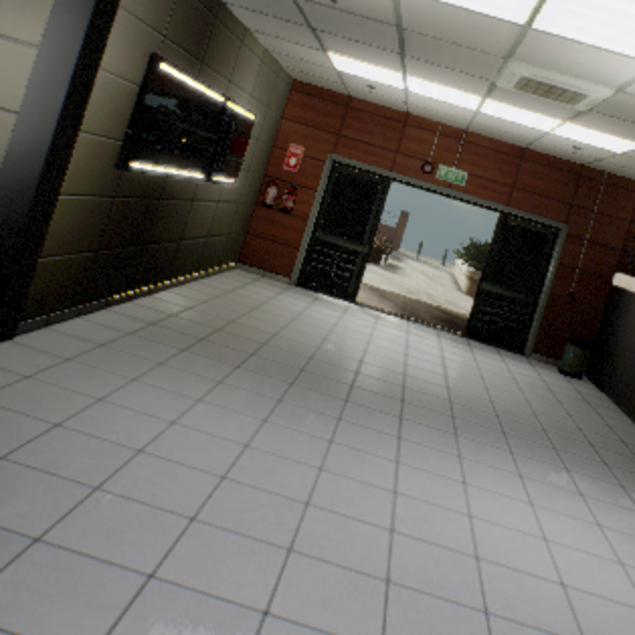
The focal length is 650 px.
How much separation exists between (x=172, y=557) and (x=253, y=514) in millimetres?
594

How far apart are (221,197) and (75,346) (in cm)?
400

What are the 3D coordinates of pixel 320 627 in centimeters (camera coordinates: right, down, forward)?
(4, 124, 301)

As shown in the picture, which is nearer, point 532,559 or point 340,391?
point 532,559

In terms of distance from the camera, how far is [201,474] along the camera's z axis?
13.2 feet

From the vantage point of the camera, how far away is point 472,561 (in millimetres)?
3835

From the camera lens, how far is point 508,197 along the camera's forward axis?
10.2m

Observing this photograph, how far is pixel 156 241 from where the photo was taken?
7.32m

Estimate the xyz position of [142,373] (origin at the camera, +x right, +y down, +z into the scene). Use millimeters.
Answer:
(-1276, 358, 5286)

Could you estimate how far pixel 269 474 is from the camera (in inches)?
166

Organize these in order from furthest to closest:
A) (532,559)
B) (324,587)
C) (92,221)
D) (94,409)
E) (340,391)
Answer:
(340,391), (92,221), (94,409), (532,559), (324,587)

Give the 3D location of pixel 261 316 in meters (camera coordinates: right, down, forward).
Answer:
(-0.63, -0.08, 8.18)

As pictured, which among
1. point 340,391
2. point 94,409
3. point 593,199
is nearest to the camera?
point 94,409

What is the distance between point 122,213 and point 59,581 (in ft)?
13.0

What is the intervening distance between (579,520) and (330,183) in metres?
7.31

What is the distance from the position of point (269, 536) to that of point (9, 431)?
5.05 feet

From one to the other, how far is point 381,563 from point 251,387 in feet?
7.60

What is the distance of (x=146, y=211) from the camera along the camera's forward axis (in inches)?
266

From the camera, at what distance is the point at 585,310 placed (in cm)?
1027

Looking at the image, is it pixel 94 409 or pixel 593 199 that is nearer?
pixel 94 409

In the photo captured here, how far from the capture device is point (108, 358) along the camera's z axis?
212 inches

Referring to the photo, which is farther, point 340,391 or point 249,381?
point 340,391

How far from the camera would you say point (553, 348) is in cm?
1046
